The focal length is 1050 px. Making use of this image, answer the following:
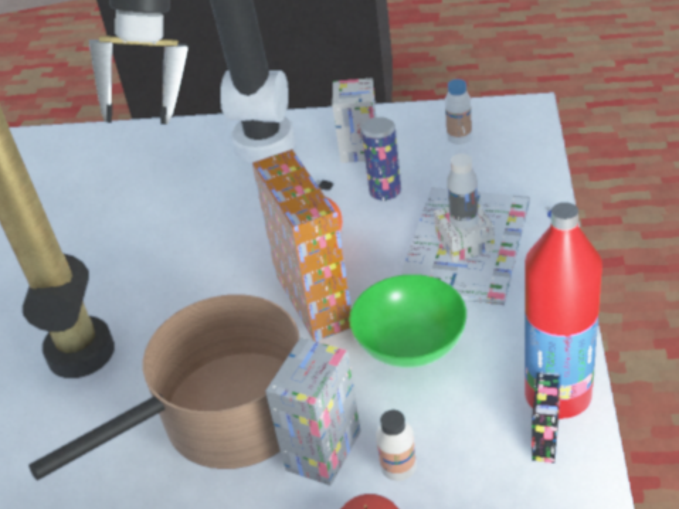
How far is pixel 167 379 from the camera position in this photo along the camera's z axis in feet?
4.635

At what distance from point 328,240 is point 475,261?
28.0cm

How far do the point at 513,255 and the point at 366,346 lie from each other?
0.978 ft

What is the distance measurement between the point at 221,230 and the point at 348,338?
0.325 meters

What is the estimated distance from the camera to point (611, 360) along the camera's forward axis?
7.950ft

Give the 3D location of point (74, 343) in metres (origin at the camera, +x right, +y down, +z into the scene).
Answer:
(-0.363, 0.122, 1.460)

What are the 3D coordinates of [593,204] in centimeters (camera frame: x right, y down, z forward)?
(68.8, -13.4, 282.9)

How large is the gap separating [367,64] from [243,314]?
1605 millimetres

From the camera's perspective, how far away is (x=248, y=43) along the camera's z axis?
1654mm

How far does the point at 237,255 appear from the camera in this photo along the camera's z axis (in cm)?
163.2

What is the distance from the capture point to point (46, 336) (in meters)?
1.499

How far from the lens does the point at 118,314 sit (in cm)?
156.7

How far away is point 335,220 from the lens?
1.355m

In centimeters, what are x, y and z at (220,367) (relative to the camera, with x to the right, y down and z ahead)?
(-16.4, 15.6, 145.9)

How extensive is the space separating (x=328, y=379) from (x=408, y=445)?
0.133 m

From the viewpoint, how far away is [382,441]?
1255mm

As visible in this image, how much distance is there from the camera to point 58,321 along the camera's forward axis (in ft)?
4.628
